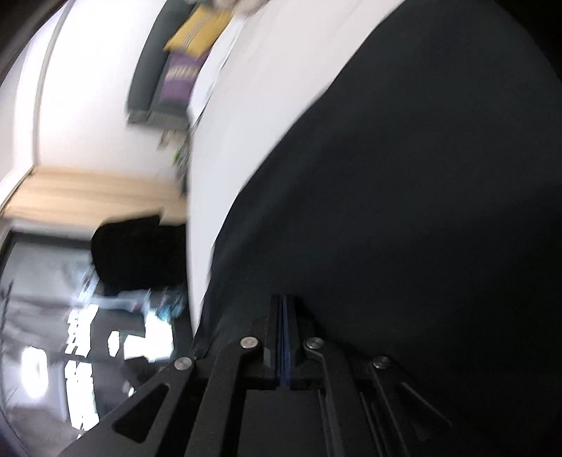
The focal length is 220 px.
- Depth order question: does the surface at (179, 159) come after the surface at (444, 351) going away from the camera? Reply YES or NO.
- YES
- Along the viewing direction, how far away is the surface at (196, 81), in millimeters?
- 1054 mm
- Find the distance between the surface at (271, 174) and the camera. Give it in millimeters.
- 183 mm
